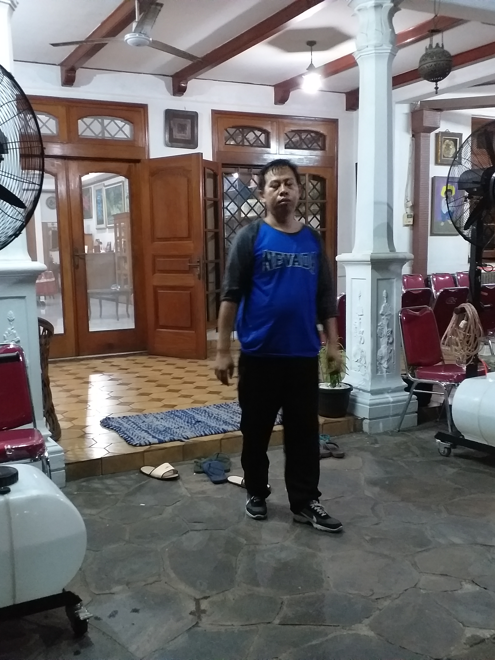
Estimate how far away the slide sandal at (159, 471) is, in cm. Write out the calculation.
Opposite edges: (140, 469), (179, 476)
Real size ≈ 23.2 cm
Apparent size = √((179 − 140)² + (476 − 469)²) = 40 px
Focal length ≈ 660 px
Depth = focal length × real size ÷ apparent size = 660 × 23.2 ÷ 40 = 382.8 cm
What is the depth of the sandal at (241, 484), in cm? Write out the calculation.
Opposite edges: (226, 478), (272, 490)
Real size ≈ 25.7 cm
Apparent size = √((272 − 226)² + (490 − 478)²) = 48 px
Depth = focal length × real size ÷ apparent size = 660 × 25.7 ÷ 48 = 353.4 cm
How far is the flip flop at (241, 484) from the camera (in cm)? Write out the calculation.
Opposite edges: (226, 478), (272, 490)
Real size ≈ 25.8 cm
Apparent size = √((272 − 226)² + (490 − 478)²) = 48 px
Depth = focal length × real size ÷ apparent size = 660 × 25.8 ÷ 48 = 354.8 cm
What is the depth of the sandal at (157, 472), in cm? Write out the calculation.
Opposite edges: (141, 472), (177, 470)
Real size ≈ 21.3 cm
Apparent size = √((177 − 141)² + (472 − 470)²) = 36 px
Depth = focal length × real size ÷ apparent size = 660 × 21.3 ÷ 36 = 390.5 cm
